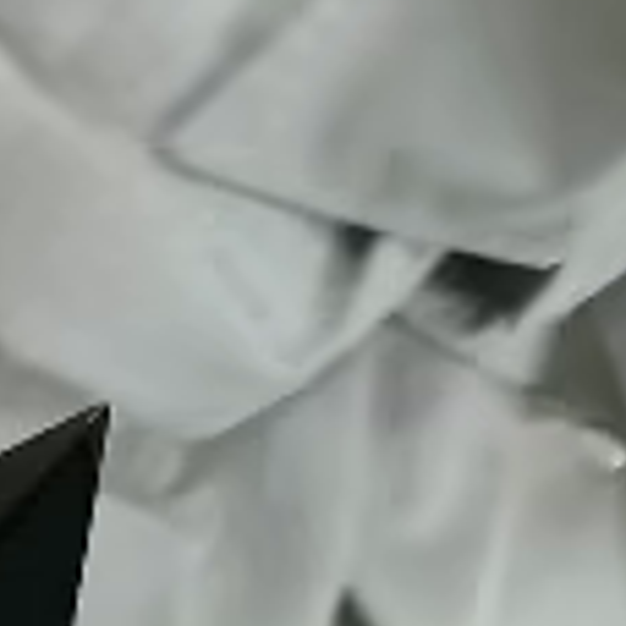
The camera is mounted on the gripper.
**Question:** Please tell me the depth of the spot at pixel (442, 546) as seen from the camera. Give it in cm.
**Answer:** 29.6 centimetres

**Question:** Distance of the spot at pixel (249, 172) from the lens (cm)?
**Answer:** 25.3 centimetres

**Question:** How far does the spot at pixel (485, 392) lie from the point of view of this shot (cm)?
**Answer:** 30.1 centimetres

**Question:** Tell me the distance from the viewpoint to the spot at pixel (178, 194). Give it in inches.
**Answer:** 9.8 inches

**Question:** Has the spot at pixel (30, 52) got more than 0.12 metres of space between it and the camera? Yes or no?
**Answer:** yes

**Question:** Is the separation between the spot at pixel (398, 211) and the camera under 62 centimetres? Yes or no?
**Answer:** yes

